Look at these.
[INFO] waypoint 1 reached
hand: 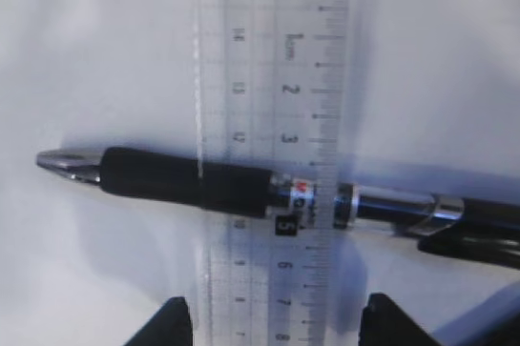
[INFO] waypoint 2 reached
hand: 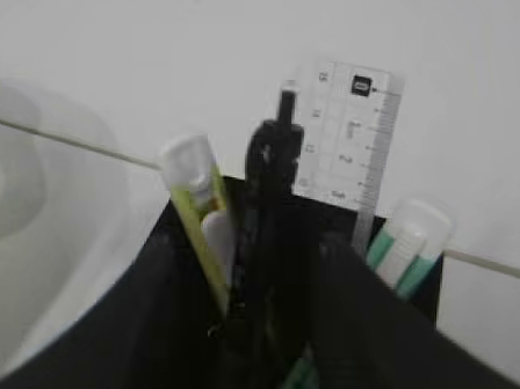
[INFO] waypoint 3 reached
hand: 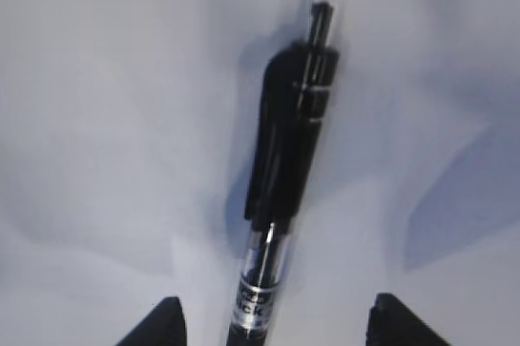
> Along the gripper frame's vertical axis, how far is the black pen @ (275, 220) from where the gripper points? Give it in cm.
up by 2.0 centimetres
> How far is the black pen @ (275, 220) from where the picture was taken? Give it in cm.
approximately 12.3 centimetres
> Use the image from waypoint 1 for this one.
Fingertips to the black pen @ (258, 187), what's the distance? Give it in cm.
approximately 3.4 centimetres
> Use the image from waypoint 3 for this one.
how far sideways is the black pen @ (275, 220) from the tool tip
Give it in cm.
right by 0.1 centimetres
